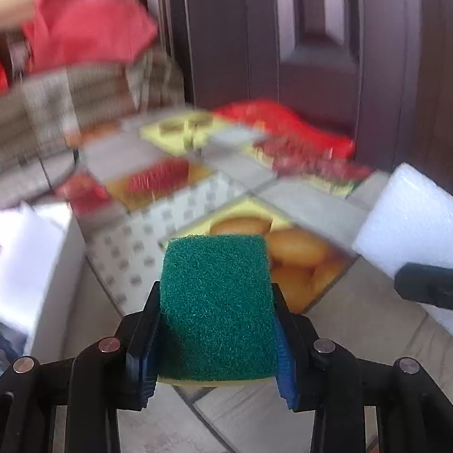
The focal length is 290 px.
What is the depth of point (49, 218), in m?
0.20
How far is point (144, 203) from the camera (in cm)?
28.0
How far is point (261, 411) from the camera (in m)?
0.12
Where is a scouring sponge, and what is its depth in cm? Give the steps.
Position in the image: (217, 298)
Endpoints: (161, 308), (273, 308)
Size in pixels = 273 - 161 = 112 px
True size ≈ 3.9 cm
Distance from the camera = focal length · true size / size in pixels = 290 · 3.9 / 112 = 10.1 cm
